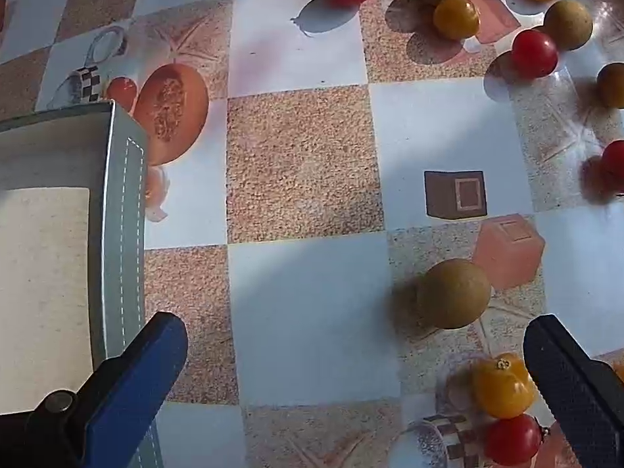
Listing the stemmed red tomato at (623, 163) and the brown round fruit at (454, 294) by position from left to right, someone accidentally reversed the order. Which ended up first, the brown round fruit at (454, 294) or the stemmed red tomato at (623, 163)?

The stemmed red tomato

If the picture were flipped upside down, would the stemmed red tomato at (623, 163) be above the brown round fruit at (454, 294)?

No

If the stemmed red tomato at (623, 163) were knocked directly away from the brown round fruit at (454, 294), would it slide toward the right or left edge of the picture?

Right

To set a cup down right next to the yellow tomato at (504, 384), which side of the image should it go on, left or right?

Right

